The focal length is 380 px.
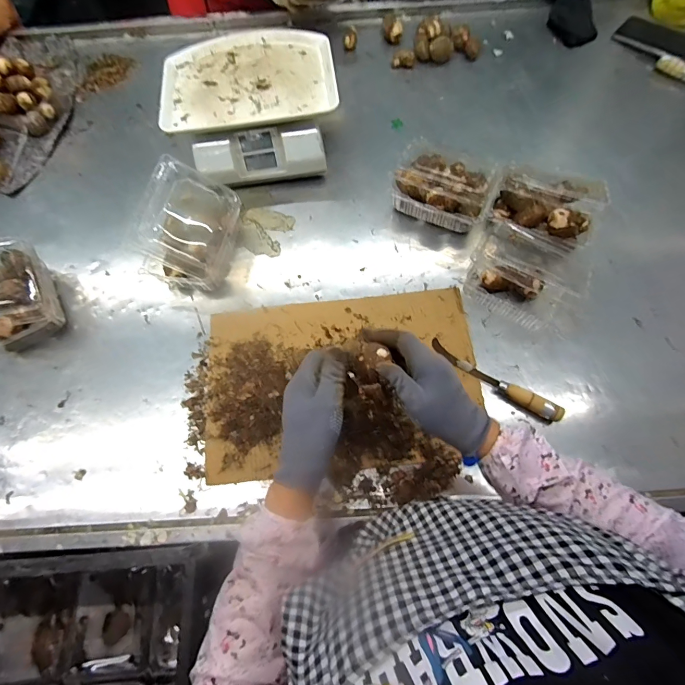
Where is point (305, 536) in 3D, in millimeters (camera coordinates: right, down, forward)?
(-33, 177, 348)

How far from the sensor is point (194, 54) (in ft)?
2.312

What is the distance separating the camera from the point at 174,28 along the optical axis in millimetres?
904

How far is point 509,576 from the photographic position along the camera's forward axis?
24.4cm

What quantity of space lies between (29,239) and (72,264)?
0.101m

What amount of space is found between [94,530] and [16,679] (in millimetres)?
314

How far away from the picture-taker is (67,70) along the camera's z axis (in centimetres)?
85.8

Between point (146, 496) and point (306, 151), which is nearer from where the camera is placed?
point (146, 496)

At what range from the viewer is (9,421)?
585 mm

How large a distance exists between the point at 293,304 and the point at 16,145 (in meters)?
0.677

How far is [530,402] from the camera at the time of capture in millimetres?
549

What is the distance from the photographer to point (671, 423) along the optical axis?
548 millimetres

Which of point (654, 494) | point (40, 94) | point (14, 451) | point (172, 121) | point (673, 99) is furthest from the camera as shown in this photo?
point (673, 99)

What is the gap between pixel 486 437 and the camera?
374 millimetres

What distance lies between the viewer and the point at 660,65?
83.4cm

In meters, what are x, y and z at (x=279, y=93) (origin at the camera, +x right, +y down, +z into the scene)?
(-0.108, -0.431, 0.659)

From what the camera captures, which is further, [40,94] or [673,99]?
[673,99]

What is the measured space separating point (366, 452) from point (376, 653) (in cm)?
32.7

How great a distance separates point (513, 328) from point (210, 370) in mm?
488

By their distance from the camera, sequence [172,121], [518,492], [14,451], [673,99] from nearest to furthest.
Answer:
[518,492], [14,451], [172,121], [673,99]

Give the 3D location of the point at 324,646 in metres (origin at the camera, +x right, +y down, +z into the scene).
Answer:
(-0.012, 0.198, 0.249)

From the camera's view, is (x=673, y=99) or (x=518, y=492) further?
(x=673, y=99)

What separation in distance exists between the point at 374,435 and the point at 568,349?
1.086 feet
